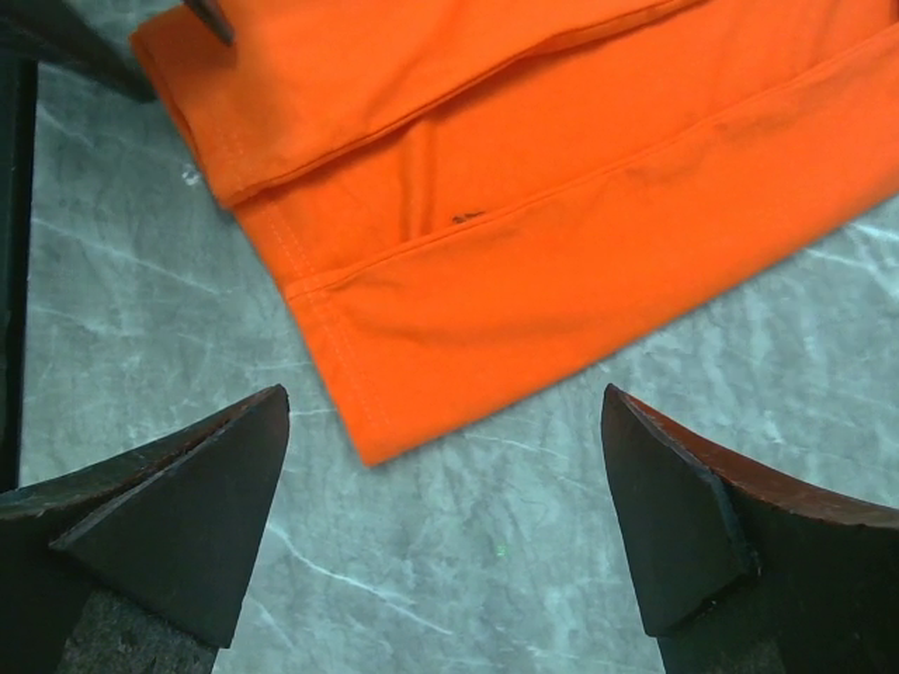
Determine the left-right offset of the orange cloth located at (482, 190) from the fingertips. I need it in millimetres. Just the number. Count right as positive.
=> 15
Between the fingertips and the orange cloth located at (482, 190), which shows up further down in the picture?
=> the fingertips
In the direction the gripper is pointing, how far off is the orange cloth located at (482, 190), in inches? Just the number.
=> 5.7
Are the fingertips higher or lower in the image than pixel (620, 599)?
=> higher
